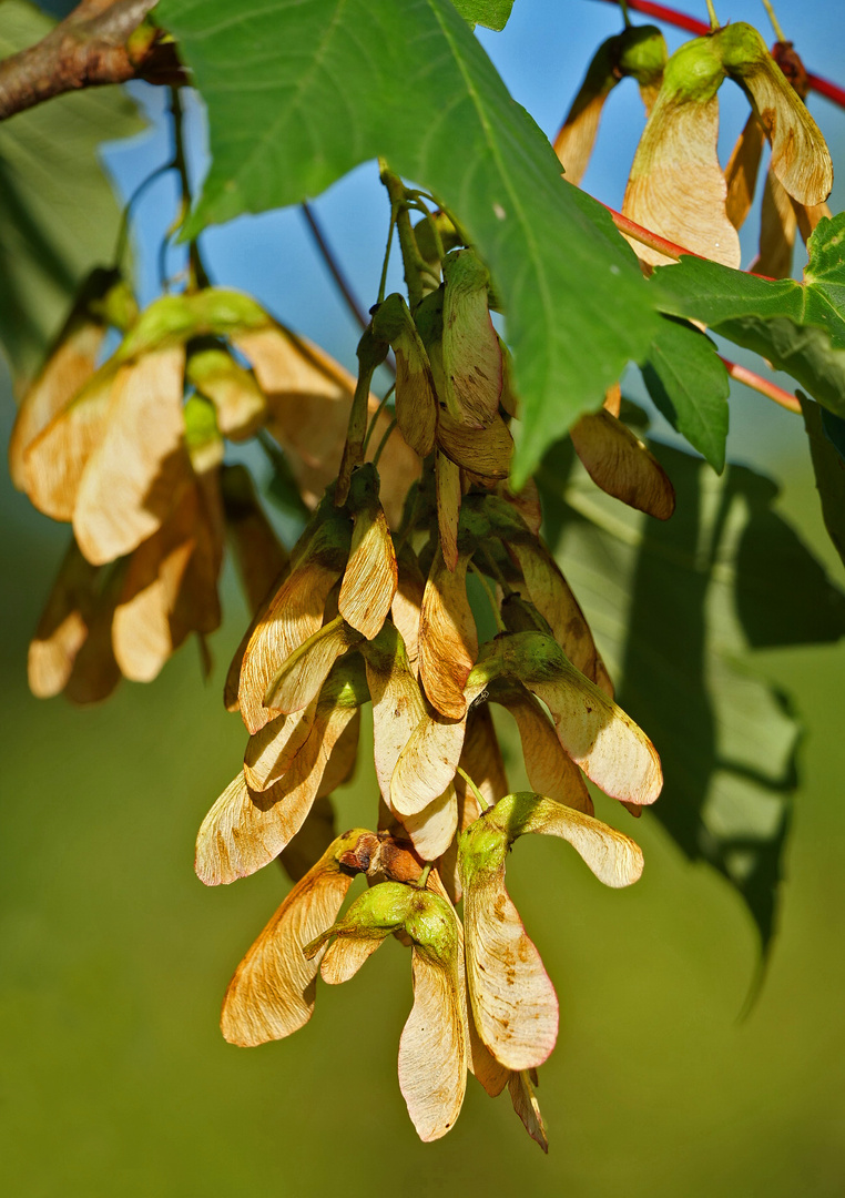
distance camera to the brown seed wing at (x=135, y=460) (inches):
10
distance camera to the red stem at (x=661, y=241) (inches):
9
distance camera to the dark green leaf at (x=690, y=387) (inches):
8
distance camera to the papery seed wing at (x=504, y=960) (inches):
7
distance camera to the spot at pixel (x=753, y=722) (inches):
14
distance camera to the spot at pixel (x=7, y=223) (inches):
15
